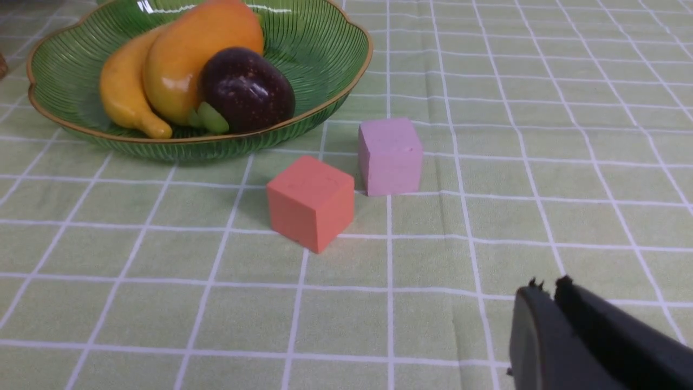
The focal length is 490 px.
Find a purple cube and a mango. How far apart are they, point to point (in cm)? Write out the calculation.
Purple cube: at (391, 149), depth ≈ 29.7 cm
Mango: at (220, 26), depth ≈ 36.0 cm
Difference across the image ≈ 15.5 cm
Depth difference = 36.0 − 29.7 = 6.3 cm
Distance = √(difference across the image² + depth difference²) = √(15.5² + 6.3²) = 16.7 cm
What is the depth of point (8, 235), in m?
0.289
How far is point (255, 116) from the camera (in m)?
0.316
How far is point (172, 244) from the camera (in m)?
0.286
